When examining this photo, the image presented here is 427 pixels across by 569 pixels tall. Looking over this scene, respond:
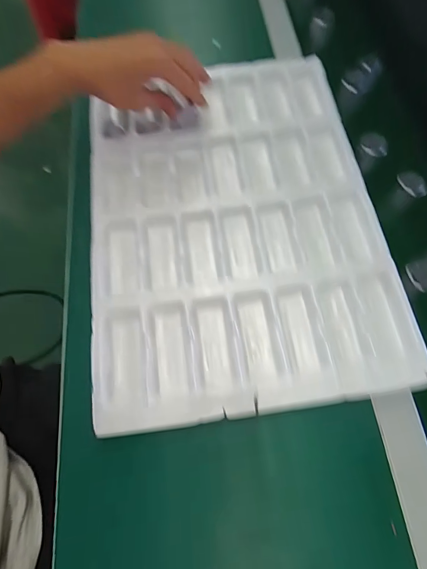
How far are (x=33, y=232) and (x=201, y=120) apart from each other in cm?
112.6

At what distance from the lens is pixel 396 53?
956mm

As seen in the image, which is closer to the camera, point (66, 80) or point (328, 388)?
point (328, 388)

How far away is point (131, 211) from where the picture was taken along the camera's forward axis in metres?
0.401

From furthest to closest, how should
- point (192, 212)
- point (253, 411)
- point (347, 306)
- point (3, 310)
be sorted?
point (3, 310) > point (192, 212) > point (347, 306) > point (253, 411)

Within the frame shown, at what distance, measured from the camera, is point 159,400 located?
0.331 meters

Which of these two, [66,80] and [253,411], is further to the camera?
[66,80]

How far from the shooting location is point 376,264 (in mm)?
368

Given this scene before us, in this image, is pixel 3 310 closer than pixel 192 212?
No

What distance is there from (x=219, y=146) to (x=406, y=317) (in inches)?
11.97

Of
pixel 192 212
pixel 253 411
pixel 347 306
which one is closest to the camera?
pixel 253 411

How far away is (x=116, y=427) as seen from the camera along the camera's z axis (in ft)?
1.038

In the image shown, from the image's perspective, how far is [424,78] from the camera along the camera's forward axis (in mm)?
987

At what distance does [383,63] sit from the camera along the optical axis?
0.981 meters

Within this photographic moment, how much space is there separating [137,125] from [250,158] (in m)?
0.146

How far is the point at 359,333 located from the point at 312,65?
37.1cm

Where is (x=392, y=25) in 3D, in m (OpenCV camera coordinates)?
(0.493, -0.712, 0.903)

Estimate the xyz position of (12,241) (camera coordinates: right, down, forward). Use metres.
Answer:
(-0.742, -0.162, 1.339)

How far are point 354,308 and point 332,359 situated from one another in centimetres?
6.1

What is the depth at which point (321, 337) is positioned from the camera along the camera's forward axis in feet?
1.129

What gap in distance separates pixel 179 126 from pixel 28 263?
1.159m

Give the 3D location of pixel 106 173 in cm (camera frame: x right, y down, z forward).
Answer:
(-12.8, -13.5, 42.6)

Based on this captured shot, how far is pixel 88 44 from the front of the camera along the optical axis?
1.134 feet
